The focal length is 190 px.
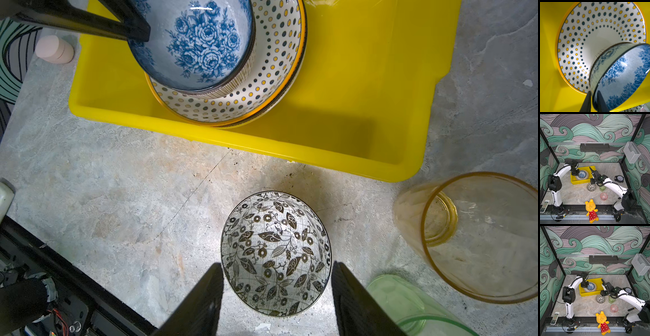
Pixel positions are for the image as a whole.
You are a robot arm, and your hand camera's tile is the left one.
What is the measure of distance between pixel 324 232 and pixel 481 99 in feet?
0.751

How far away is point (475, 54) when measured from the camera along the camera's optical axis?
220 millimetres

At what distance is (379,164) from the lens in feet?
0.467

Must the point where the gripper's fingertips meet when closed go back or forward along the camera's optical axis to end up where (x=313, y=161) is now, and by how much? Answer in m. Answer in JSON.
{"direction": "forward", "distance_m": 0.058}

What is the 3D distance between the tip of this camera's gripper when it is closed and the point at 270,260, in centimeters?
15.8

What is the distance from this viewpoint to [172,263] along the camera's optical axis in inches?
11.10

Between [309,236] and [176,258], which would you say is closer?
[309,236]

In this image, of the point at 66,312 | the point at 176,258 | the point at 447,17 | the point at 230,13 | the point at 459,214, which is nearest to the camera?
the point at 447,17

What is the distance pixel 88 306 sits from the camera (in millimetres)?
296

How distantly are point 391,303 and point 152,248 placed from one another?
31.7 cm

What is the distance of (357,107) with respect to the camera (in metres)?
0.239

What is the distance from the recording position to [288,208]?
0.232 metres

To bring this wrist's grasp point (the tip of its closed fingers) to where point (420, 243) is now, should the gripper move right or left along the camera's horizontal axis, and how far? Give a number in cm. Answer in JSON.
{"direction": "right", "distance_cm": 10.7}

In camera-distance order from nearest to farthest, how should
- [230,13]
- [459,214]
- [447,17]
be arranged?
1. [447,17]
2. [230,13]
3. [459,214]

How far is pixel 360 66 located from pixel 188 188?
287 millimetres

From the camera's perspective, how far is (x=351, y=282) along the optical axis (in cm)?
7.8

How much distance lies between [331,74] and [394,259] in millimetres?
226

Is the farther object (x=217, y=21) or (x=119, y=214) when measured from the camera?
(x=119, y=214)

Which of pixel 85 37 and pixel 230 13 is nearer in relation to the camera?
pixel 230 13

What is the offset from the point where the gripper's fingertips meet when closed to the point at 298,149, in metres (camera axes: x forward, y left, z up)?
(0.062, -0.019, 0.062)

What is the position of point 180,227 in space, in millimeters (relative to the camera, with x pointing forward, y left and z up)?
(284, 144, -87)

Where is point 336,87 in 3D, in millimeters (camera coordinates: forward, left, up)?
(247, -78, 95)

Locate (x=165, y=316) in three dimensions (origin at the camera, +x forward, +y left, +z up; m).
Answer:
(0.277, 0.164, -0.208)

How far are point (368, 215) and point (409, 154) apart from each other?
0.113 meters

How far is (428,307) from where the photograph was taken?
14.4 cm

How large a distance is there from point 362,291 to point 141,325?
36.5 cm

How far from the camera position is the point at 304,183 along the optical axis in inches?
9.89
